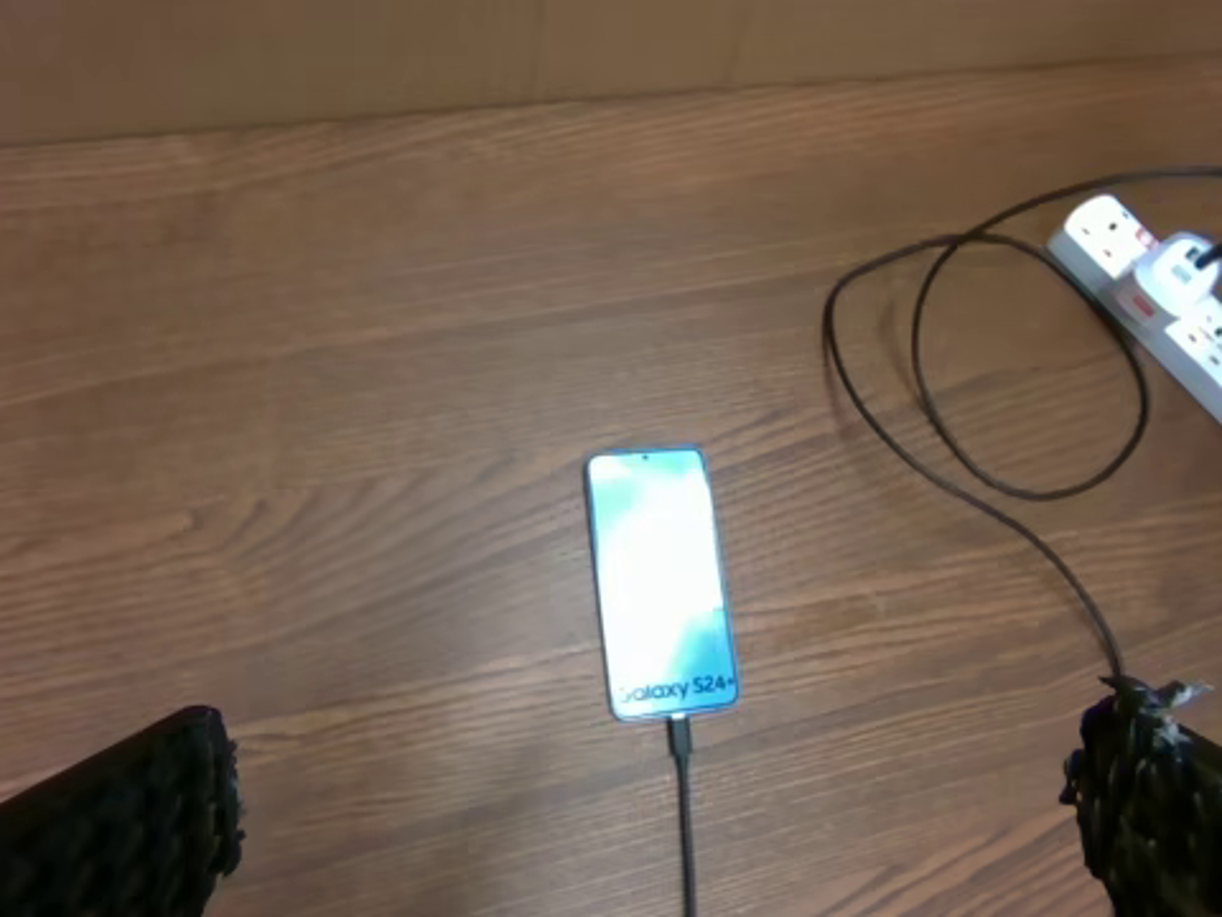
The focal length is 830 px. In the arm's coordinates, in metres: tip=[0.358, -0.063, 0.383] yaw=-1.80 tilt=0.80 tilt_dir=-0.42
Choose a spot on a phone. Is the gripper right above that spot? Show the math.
Phone: pixel (658, 538)
Going straight down, the gripper lands at: (494, 741)
Error right in the picture ≈ 0.089 m
Error up in the picture ≈ 0.118 m
Picture right, in the arm's axes = (cos(yaw), sin(yaw)) = (cos(-1.80), sin(-1.80)) = (-0.227, -0.974)
Picture up, in the arm's axes = (-sin(yaw), cos(yaw)) = (0.974, -0.227)
Move = error right × picture right + error up × picture up = 0.089 × (-0.227, -0.974) + 0.118 × (0.974, -0.227) = (0.095, -0.113) m
Target = tip + move = (0.358, -0.063) + (0.095, -0.113) = (0.453, -0.176) m
Length of the move = √(0.095² + (-0.113)²) = 0.148 m
Lined up (within 0.02 m)? 0.148 ≥ 0.02, so no
